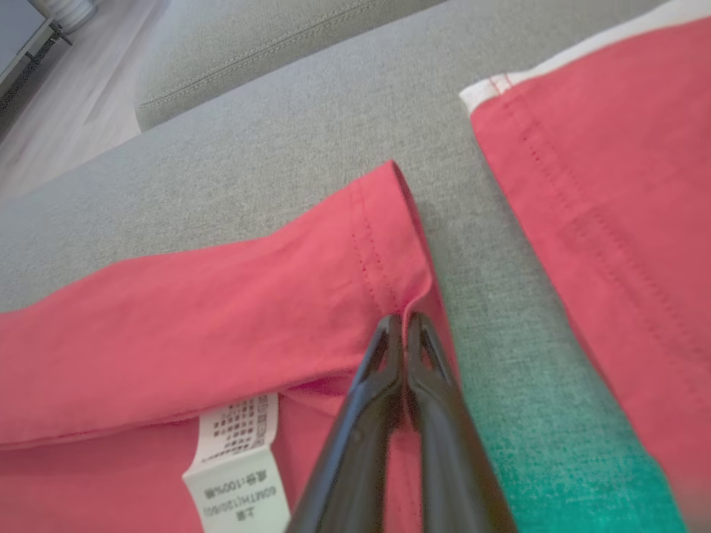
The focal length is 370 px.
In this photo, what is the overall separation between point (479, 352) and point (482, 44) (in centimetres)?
16.4

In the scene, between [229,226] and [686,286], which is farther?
[229,226]

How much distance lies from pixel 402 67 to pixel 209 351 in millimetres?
173

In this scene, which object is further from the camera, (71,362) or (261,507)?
(71,362)

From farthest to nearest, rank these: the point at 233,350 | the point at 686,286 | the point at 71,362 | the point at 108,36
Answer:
1. the point at 108,36
2. the point at 71,362
3. the point at 233,350
4. the point at 686,286

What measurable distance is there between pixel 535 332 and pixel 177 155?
0.24 meters

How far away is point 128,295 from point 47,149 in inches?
75.07

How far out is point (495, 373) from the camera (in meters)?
0.10

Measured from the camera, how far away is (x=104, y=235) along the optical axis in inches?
9.12

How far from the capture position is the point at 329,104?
20.8 cm

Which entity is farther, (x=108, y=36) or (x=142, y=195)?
(x=108, y=36)

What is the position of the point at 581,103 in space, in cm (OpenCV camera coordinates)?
(6.5, -4.8, 10.1)

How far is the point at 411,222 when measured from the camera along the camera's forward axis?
0.12 meters

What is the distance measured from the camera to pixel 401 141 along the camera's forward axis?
0.17 m

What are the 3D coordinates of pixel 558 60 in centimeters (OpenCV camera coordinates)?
(7.0, -7.1, 12.2)

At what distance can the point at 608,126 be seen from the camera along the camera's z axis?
0.302ft

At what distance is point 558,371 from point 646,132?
65mm

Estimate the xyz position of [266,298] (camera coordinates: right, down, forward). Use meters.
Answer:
(-0.029, 0.011, 0.126)

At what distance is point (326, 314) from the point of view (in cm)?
11.4

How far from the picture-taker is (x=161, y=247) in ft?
0.65

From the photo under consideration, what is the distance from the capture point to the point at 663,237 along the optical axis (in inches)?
2.87

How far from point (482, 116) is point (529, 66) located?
0.06 metres

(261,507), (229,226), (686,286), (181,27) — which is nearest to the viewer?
(686,286)
